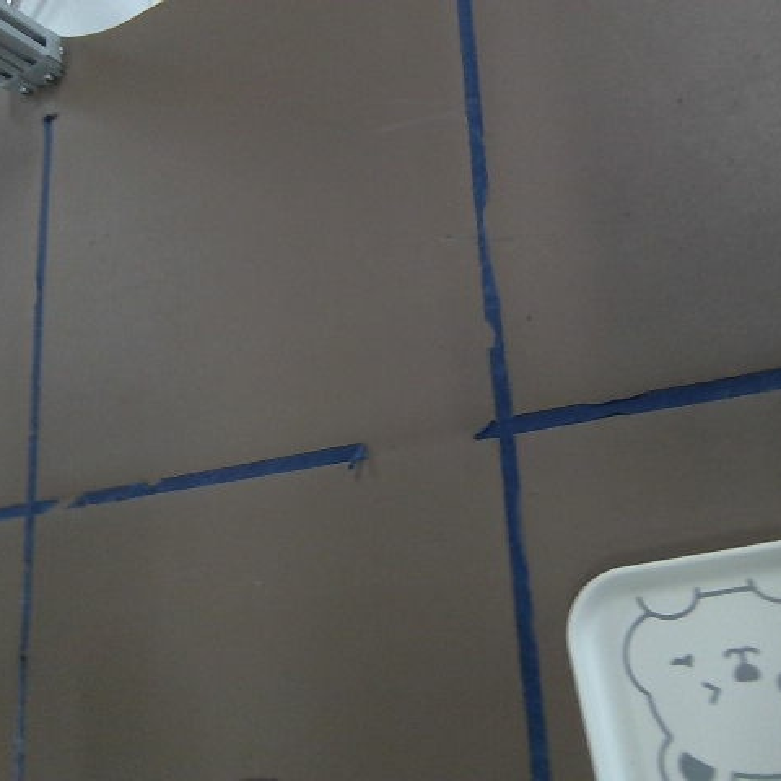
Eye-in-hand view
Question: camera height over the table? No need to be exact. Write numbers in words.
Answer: Three hundred seventy-one millimetres

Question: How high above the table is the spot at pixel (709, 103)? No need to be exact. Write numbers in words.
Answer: Zero millimetres

